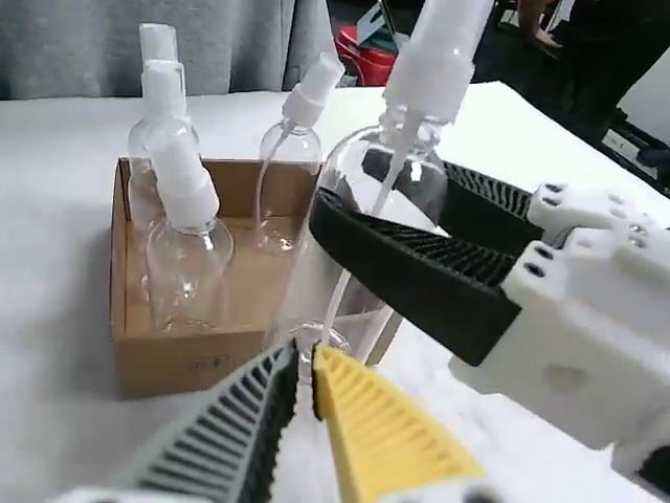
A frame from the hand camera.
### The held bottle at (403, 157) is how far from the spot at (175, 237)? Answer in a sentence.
Measured in 3D, the distance from the spot at (175, 237) to the held bottle at (403, 157) is 11.9 centimeters.

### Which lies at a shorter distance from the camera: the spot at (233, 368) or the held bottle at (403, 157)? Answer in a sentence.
Out of the spot at (233, 368) and the held bottle at (403, 157), closest to the camera is the held bottle at (403, 157).

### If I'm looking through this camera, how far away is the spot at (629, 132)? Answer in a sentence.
The spot at (629, 132) is at a depth of 204.4 centimeters.

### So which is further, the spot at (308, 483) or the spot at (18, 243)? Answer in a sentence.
Between the spot at (308, 483) and the spot at (18, 243), the object deeper in the scene is the spot at (18, 243).

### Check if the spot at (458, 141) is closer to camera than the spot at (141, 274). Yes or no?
No

